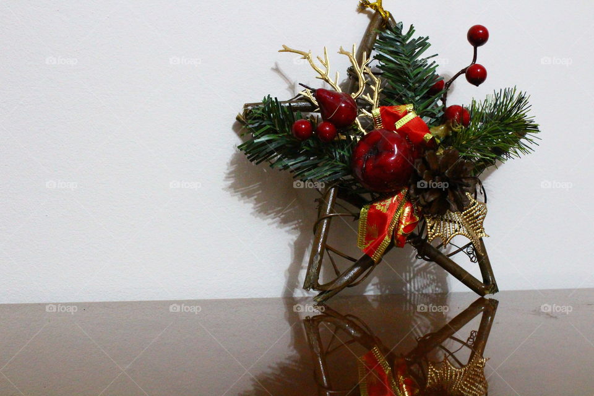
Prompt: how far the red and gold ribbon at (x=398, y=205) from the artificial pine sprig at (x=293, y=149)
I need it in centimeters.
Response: 8.2 cm

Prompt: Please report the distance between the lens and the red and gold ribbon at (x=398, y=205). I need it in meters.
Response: 0.532 m

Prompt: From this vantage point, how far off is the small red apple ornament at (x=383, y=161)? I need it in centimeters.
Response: 51.6 cm

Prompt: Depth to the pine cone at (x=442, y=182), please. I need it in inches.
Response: 20.3 in

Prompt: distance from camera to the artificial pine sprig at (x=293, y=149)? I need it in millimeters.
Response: 557 mm

